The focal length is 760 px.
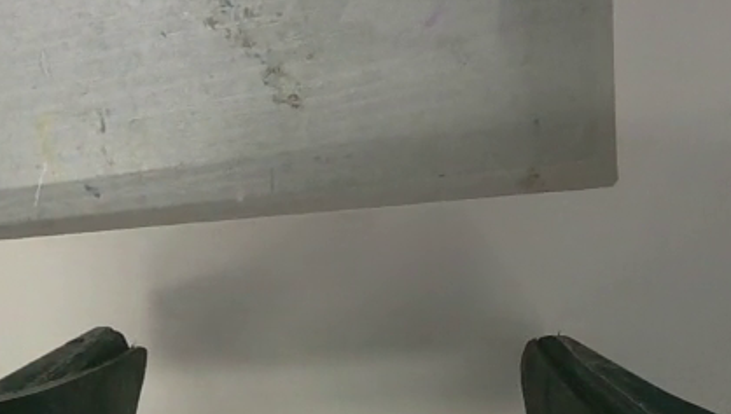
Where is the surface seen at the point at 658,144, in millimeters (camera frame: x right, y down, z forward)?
(55, -12, 146)

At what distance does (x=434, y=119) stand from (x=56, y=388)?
0.317 ft

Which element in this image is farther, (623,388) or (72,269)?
(72,269)

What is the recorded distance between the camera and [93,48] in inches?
6.45

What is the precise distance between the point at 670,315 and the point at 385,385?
6.0 cm

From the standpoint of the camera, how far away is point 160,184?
17.4cm

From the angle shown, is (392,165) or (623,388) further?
(392,165)

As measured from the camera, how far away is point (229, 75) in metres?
0.17

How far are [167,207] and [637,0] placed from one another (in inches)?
4.25

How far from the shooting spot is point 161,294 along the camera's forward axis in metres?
0.16

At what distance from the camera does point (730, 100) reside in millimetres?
143

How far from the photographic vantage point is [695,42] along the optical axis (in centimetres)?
14.1

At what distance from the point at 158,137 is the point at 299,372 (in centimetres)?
6.1

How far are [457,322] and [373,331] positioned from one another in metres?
0.02

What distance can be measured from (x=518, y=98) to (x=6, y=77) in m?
0.11

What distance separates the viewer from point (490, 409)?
0.534 ft

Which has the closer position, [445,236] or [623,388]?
[623,388]

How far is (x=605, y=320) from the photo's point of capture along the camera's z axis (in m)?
0.15

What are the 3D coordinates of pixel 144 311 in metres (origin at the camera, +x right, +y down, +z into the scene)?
(-0.048, 0.023, 0.162)

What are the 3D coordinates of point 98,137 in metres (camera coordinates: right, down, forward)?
(-0.060, -0.016, 0.170)

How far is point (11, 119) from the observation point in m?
0.17
